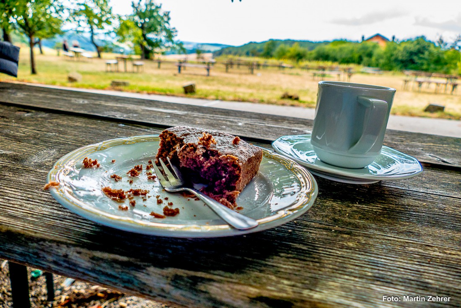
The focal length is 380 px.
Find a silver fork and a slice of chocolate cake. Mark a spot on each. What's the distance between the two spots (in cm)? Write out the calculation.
Silver fork: pixel (212, 203), depth: about 26.0 cm
Slice of chocolate cake: pixel (212, 160), depth: about 32.1 cm
Offset in the image plane: about 2.9 cm
Depth offset = 32.1 - 26.0 = 6.1 cm
Straight-line distance = sqrt(offset in the image plane^2 + depth offset^2) = sqrt(2.9^2 + 6.1^2) = 6.8 cm
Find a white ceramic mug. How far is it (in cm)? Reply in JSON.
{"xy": [350, 123], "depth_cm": 35.7}
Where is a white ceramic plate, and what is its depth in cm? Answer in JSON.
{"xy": [193, 216], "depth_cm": 27.0}
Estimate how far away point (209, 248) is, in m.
0.250
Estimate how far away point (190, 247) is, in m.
0.251
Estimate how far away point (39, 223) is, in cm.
26.4
